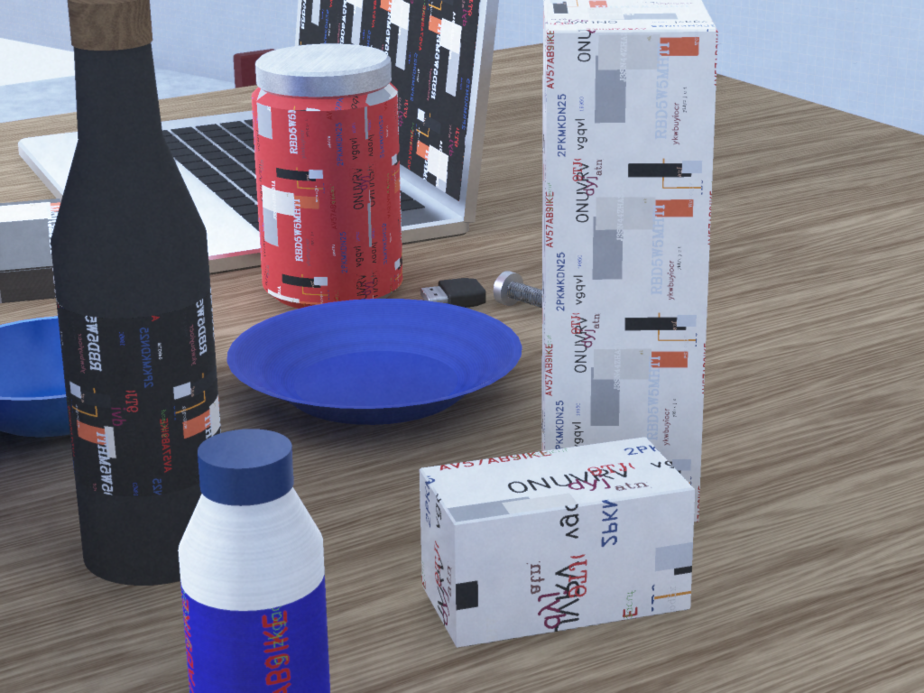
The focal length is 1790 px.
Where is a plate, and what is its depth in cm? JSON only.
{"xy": [374, 358], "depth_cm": 93.2}
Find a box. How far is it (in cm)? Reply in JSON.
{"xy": [627, 224], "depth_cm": 71.5}
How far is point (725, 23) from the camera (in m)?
4.295
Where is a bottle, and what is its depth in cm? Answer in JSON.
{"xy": [253, 573], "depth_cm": 56.4}
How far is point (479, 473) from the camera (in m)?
0.691
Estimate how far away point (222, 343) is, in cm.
96.6
